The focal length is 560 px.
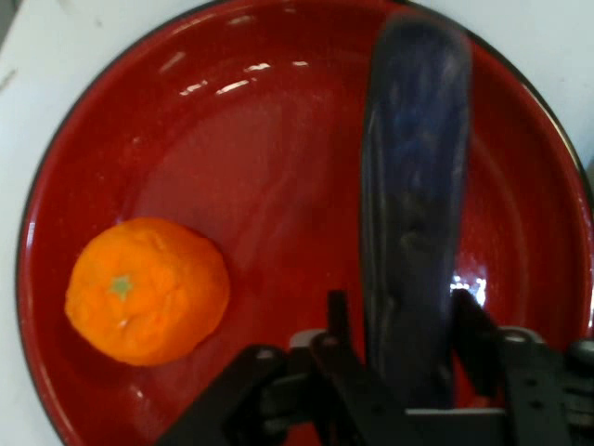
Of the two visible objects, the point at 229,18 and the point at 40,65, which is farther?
the point at 40,65

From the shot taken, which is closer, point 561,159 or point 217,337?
point 561,159

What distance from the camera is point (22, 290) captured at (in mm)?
233

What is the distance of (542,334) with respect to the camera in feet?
0.79

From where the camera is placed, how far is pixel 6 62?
0.970 feet

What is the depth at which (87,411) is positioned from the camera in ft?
0.80

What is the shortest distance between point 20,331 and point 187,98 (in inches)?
4.99

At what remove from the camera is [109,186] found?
0.27 meters

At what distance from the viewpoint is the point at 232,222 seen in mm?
275

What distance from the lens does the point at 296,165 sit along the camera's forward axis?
0.27 metres

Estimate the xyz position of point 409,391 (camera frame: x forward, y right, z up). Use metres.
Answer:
(0.170, 0.034, -0.051)

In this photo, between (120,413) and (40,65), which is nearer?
(120,413)

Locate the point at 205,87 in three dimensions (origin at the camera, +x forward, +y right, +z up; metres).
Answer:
(0.272, -0.044, 0.065)

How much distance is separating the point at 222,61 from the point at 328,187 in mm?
77

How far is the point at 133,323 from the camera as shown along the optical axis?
213mm

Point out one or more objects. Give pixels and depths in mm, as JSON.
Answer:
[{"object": "orange", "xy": [147, 289], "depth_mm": 216}]

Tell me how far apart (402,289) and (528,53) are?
156mm

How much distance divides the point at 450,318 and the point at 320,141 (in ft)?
0.41
